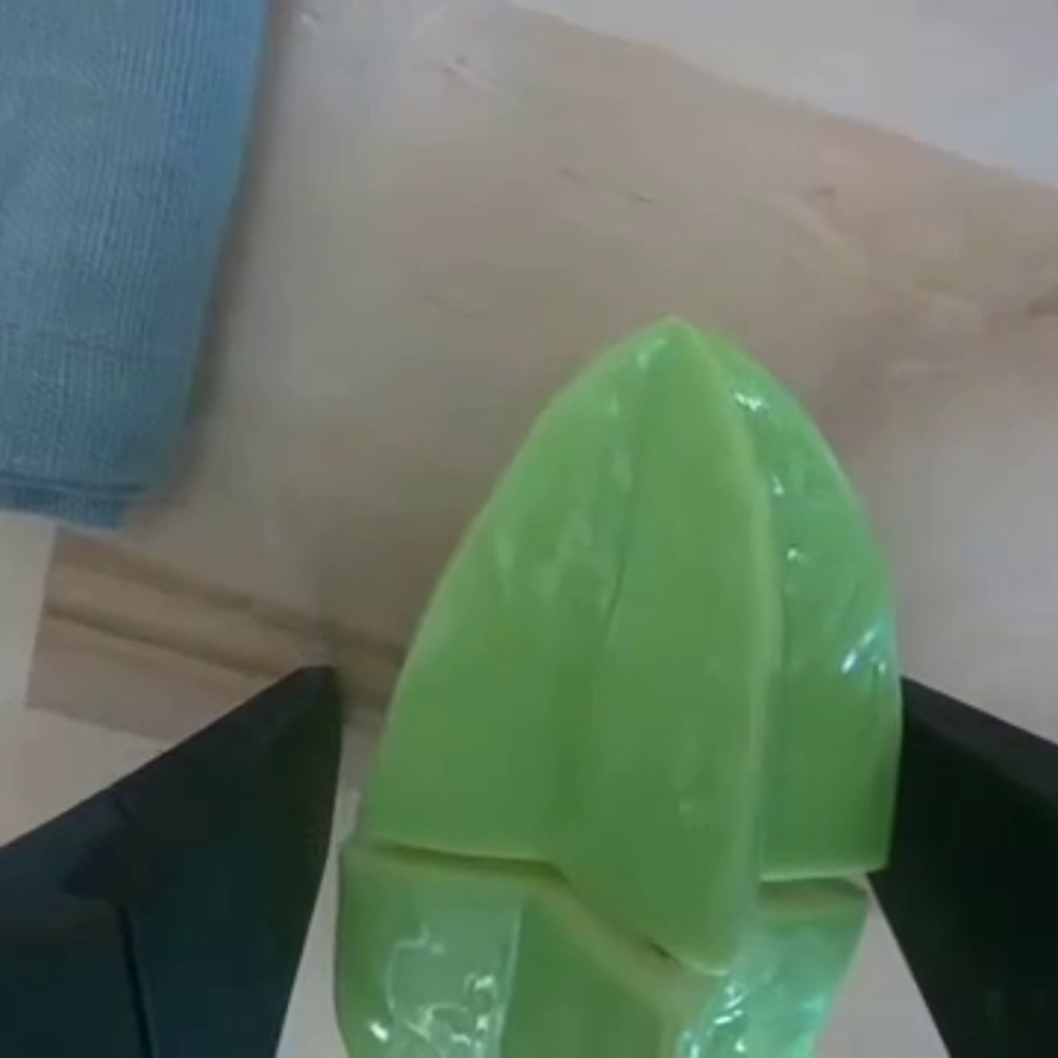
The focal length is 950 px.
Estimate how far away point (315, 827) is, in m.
0.094
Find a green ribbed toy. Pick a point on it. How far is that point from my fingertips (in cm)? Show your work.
Where the fingertips would meet: pixel (589, 696), depth ≈ 10.9 cm
Green ribbed toy: pixel (639, 648), depth ≈ 7.6 cm
Ahead = object depth - fingertip depth = 7.6 - 10.9 = -3.3 cm
Right of the fingertips ≈ 0.1 cm
Down from the fingertips ≈ -0.9 cm
Distance = √(ahead² + right² + down²) = √((-3.3)² + 0.1² + (-0.9)²) = 3.4 cm
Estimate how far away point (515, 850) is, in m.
0.079
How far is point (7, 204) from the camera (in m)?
0.081
